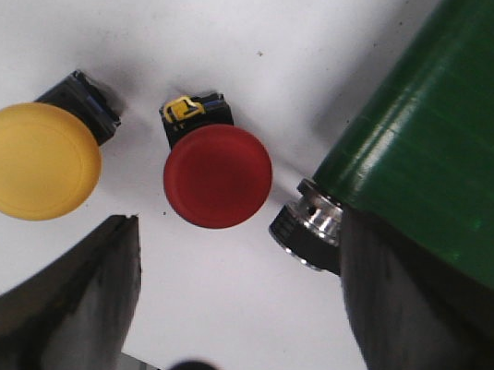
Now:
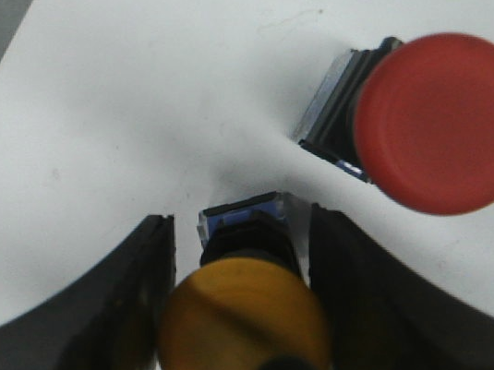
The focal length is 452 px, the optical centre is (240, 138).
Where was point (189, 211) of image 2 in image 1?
out of view
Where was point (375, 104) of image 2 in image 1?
moved
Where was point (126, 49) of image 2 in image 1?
out of view
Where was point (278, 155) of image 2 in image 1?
out of view
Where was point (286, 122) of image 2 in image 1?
out of view
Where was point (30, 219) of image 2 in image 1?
out of view
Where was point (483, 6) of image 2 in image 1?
out of view
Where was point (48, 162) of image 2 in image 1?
out of view
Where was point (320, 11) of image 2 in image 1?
out of view
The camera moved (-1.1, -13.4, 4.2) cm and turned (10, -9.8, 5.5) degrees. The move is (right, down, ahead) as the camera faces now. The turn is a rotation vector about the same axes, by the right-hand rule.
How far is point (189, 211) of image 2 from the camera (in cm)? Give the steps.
In image 1: out of view, so can't triangulate
Depth by eye: about 17.0 cm
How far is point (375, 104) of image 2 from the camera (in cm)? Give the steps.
In image 1: it moved, so can't triangulate
Depth by eye: about 9.4 cm
